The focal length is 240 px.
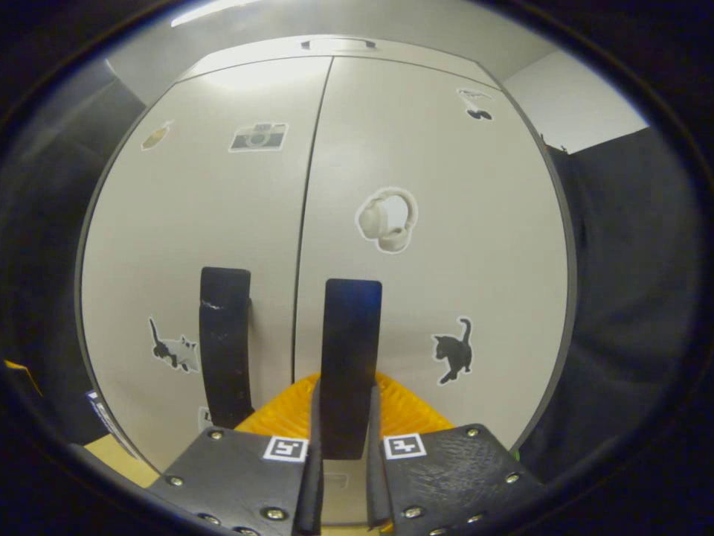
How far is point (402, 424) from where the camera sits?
8.0cm

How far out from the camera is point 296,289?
157 millimetres

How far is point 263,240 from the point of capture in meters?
0.157

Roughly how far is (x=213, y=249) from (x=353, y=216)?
10.7cm

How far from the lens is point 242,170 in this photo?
161 mm

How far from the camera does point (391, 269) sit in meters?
0.161

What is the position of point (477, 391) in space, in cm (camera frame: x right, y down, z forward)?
(10.5, 11.7, 15.7)

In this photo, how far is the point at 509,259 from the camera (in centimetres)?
17.1

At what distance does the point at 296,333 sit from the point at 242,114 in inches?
9.29

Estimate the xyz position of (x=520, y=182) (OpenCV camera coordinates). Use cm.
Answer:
(16.4, -9.6, 18.2)

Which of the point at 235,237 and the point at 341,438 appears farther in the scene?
the point at 235,237

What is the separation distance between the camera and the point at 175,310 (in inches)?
5.63

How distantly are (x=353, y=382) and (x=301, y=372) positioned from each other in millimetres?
49

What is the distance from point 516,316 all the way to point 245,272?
0.208 meters

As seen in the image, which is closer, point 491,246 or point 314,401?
point 314,401

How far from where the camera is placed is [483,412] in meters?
0.155

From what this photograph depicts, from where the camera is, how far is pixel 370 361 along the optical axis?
121mm

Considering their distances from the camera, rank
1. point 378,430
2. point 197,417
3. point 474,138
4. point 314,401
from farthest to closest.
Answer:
point 474,138
point 197,417
point 314,401
point 378,430

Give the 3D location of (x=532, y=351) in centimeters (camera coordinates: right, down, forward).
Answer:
(16.5, 8.5, 16.5)

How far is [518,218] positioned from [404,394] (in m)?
0.188

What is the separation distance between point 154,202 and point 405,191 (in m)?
0.218

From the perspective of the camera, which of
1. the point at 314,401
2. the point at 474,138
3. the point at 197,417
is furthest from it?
the point at 474,138

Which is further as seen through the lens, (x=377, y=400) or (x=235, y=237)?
(x=235, y=237)
